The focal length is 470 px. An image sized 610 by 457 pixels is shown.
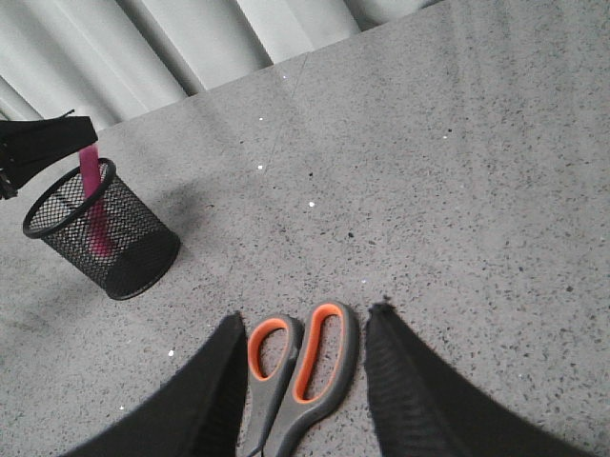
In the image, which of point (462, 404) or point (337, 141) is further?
point (337, 141)

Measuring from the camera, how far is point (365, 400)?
255 mm

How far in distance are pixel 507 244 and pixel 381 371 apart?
202 mm

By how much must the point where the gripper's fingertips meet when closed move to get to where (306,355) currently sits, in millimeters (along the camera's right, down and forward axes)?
(-2, 52, 167)

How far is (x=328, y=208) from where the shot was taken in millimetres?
380

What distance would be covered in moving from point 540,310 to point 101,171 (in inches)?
13.55

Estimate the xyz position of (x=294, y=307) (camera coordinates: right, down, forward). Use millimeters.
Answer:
(-10, 62, 323)

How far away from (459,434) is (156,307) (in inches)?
14.33

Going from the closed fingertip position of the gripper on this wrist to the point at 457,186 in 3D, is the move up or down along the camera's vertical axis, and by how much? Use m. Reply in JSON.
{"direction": "up", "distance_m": 0.055}

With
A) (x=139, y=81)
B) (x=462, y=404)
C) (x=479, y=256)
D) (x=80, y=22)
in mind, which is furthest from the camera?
(x=139, y=81)

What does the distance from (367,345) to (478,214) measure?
112 mm

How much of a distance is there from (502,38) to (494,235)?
23.9cm

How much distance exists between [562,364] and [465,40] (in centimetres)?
34.6

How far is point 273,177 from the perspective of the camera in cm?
45.3

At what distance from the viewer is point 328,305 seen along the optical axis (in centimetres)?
30.0

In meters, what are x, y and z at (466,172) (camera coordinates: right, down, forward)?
(0.113, -0.033, 0.336)

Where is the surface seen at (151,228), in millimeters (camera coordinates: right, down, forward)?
(-139, 9, 411)

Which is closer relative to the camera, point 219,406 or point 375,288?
point 219,406

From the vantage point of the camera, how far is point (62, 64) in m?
0.743

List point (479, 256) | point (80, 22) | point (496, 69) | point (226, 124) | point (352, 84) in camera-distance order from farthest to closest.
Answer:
point (80, 22) → point (226, 124) → point (352, 84) → point (496, 69) → point (479, 256)

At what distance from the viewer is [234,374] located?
0.101m

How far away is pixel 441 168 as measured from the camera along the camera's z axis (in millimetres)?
352

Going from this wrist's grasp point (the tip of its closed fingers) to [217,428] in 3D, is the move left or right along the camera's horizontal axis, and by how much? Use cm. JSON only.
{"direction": "left", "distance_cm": 1.8}

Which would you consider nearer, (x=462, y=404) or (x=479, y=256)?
(x=462, y=404)

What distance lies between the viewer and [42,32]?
710mm

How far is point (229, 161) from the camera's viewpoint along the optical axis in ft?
1.700

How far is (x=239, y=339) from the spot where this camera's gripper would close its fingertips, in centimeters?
2.1
